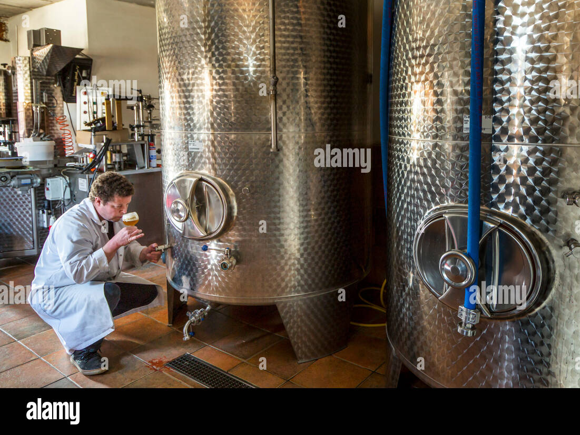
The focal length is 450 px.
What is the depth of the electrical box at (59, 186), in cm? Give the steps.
Edges: (44, 188), (70, 188)
Real span ~ 28.8 cm
Span in the image = 70 - 44 = 26 px
Distance = focal length * real span / span in the image = 450 * 28.8 / 26 = 498.5 cm
